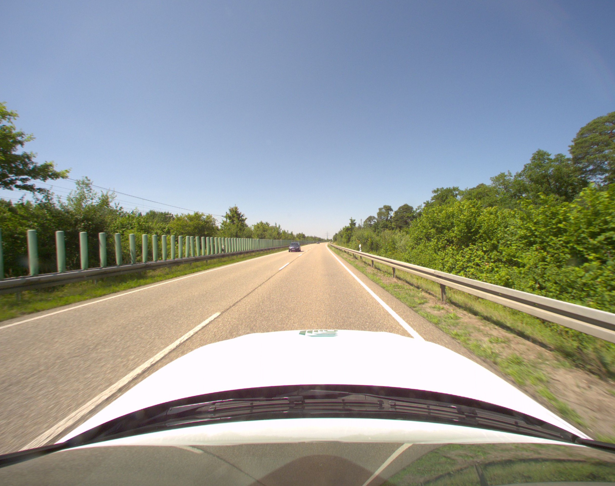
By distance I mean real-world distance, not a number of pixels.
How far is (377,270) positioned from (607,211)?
8404 mm

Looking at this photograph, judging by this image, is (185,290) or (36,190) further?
(36,190)

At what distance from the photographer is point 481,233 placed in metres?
9.50

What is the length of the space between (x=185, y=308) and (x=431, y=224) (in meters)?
12.0

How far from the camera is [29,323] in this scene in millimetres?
4898

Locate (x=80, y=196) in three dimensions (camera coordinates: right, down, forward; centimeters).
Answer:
(-1087, -223, 1181)

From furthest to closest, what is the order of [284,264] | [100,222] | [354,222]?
1. [354,222]
2. [284,264]
3. [100,222]

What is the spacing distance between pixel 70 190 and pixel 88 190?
97 cm

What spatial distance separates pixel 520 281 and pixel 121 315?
9.92 meters

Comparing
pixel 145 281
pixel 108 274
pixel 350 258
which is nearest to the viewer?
pixel 108 274

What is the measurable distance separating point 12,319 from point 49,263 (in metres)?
6.17

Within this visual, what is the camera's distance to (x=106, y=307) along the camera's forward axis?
6037mm

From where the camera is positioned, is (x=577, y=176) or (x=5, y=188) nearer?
(x=5, y=188)

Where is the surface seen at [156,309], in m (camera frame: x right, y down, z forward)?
(-3.44, 1.51, 5.59)

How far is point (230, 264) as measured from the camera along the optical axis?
16.9 m

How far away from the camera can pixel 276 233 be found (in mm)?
55067

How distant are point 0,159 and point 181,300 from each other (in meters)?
7.63

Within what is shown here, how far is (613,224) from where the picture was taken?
16.0ft

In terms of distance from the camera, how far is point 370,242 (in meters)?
35.3

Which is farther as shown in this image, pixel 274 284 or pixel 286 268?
pixel 286 268

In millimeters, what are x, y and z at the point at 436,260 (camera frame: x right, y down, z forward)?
(6487, 844, 11775)

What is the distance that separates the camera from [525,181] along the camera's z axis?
102 feet

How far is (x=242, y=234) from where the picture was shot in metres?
35.3
